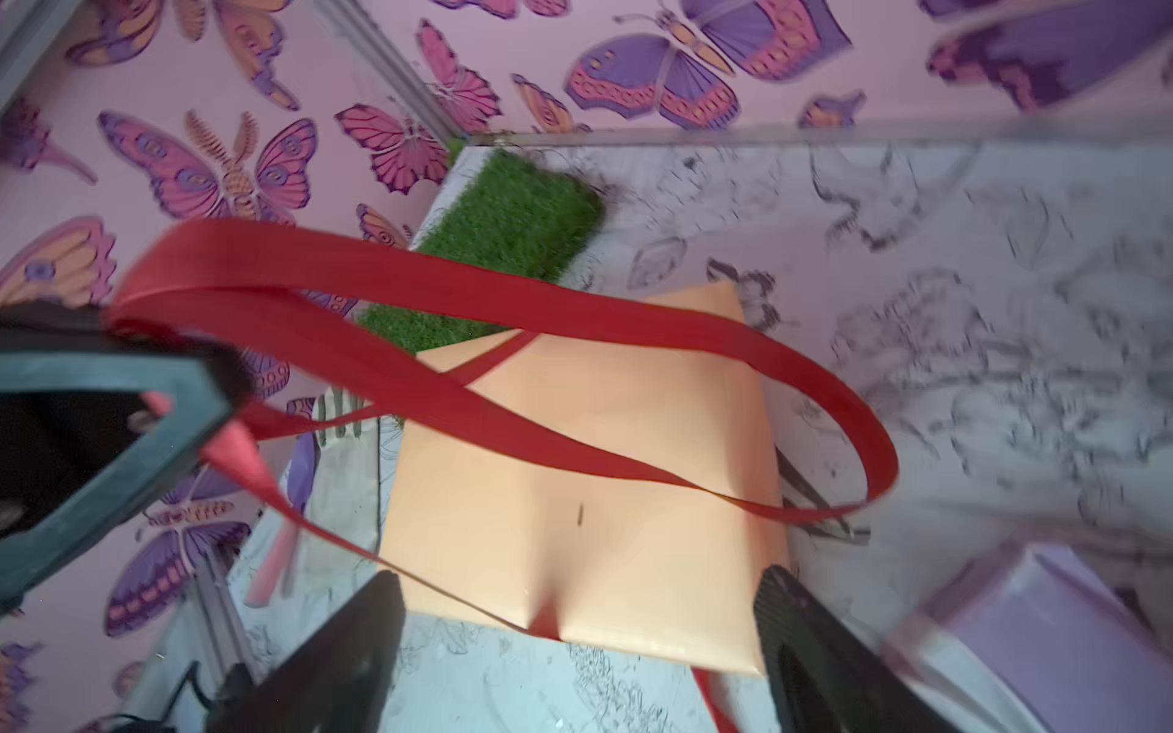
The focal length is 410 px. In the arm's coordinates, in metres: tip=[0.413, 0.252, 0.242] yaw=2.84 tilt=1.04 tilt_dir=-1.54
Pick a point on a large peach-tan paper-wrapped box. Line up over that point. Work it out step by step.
Large peach-tan paper-wrapped box: pixel (654, 556)
Spot straight below the gripper: (696, 594)
Gap right in the image ≈ -0.017 m
Gap up in the image ≈ 0.015 m
Image right, in the arm's axes = (cos(yaw), sin(yaw)) = (cos(2.84), sin(2.84)) = (-0.955, 0.297)
Image up, in the arm's axes = (-sin(yaw), cos(yaw)) = (-0.297, -0.955)
Move = gap right × image right + gap up × image up = -0.017 × (-0.955, 0.297) + 0.015 × (-0.297, -0.955) = (0.012, -0.019) m
Goal = tip + move = (0.413, 0.252) + (0.012, -0.019) = (0.425, 0.233) m
Length of the move = √(0.012² + (-0.019)²) = 0.022 m
Lined up before the move (within 0.02 m)? 0.022 ≥ 0.02, so no
